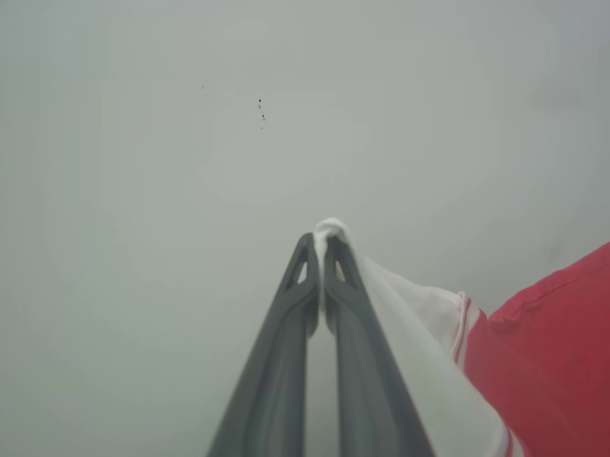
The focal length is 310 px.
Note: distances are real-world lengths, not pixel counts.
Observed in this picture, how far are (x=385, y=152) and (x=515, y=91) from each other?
1.093 feet

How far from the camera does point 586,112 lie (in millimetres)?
633

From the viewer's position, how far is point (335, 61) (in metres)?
0.557

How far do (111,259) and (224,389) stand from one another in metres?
0.291

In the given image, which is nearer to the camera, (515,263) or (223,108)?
(223,108)

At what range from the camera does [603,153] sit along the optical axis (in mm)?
653

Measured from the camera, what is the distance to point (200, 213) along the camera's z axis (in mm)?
543

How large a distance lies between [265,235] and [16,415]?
1.630 feet

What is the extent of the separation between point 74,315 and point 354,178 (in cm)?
51.9

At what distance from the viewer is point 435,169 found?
1.961ft

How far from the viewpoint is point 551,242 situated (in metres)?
0.647

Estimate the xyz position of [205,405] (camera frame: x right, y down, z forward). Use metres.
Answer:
(-0.172, 0.309, 0.564)

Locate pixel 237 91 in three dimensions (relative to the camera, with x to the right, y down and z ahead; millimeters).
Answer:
(-116, -237, 540)

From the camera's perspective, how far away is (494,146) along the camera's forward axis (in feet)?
2.012

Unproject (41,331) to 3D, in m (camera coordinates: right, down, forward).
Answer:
(-0.417, 0.164, 0.519)

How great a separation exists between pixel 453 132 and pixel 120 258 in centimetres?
64.9

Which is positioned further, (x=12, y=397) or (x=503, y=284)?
(x=503, y=284)

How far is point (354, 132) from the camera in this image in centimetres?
57.2

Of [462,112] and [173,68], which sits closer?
[173,68]

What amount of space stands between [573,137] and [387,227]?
19.71 inches

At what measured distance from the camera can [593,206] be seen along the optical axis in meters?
0.659
